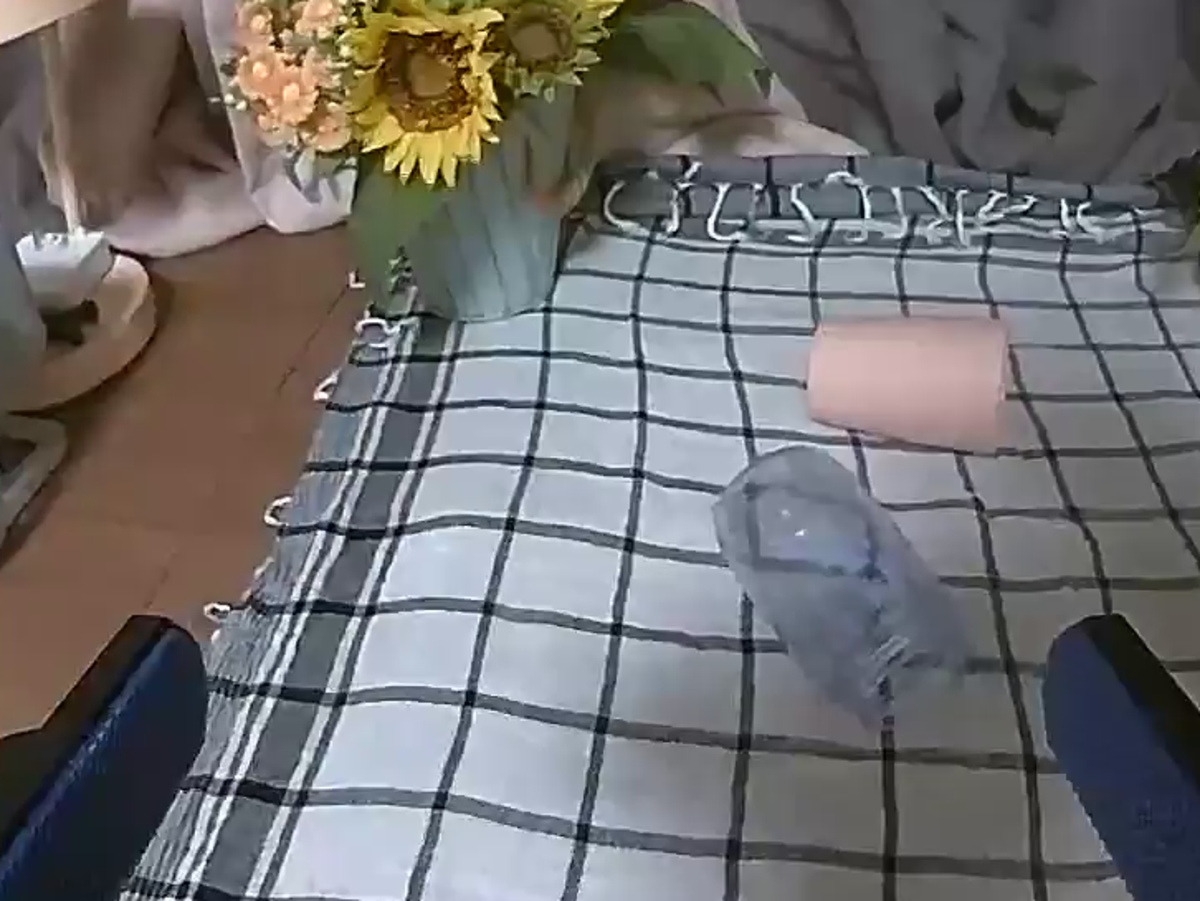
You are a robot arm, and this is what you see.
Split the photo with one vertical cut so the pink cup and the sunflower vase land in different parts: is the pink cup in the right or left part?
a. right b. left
a
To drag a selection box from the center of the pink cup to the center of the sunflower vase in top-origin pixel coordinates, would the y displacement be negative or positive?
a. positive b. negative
b
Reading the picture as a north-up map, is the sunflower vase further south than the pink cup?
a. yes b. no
b
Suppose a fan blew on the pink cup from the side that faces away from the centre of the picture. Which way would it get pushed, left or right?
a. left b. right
a
